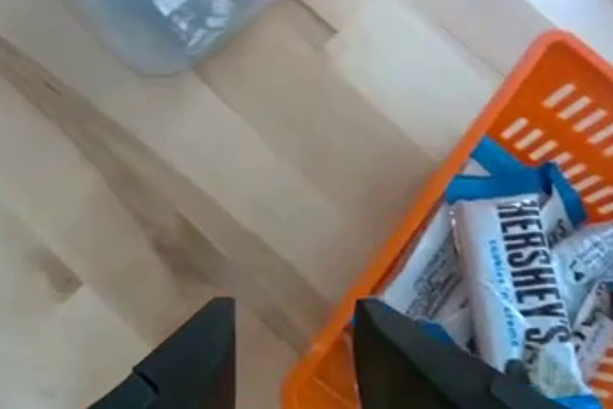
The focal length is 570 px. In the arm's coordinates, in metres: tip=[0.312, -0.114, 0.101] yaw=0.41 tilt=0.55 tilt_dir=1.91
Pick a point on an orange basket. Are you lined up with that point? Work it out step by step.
Orange basket: pixel (571, 116)
Going straight down, the gripper lands at: (271, 337)
Error right in the picture ≈ 0.106 m
Error up in the picture ≈ 0.078 m
Picture right, in the arm's axes = (cos(yaw), sin(yaw)) = (cos(0.41), sin(0.41)) = (0.917, 0.399)
Picture up, in the arm's axes = (-sin(yaw), cos(yaw)) = (-0.399, 0.917)
Move = error right * picture right + error up * picture up = 0.106 * (0.917, 0.399) + 0.078 * (-0.399, 0.917) = (0.066, 0.114) m
Target = tip + move = (0.312, -0.114) + (0.066, 0.114) = (0.378, 0.000) m
Length of the move = sqrt(0.066^2 + 0.114^2) = 0.132 m
Lined up (within 0.02 m)? 0.132 >= 0.02, so no
